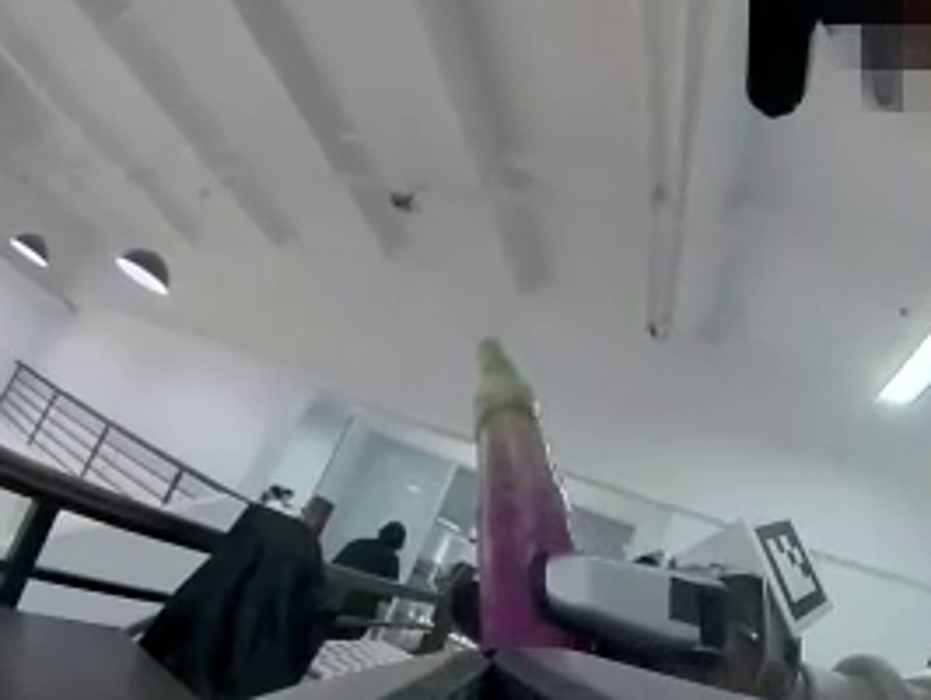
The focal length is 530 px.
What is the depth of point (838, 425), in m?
3.34
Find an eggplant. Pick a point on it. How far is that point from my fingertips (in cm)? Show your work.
Where the fingertips would meet: at (527, 635), depth ~ 11.0 cm
Eggplant: at (526, 516), depth ~ 21.4 cm
Forward = object depth - fingertip depth = 21.4 - 11.0 = 10.4 cm
Right of the fingertips ~ 0.7 cm
Down from the fingertips ~ -0.2 cm
Total distance = sqrt(forward**2 + right**2 + down**2) = sqrt(10.4**2 + 0.7**2 + (-0.2)**2) = 10.4 cm
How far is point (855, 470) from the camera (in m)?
3.18
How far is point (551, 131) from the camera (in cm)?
294.3
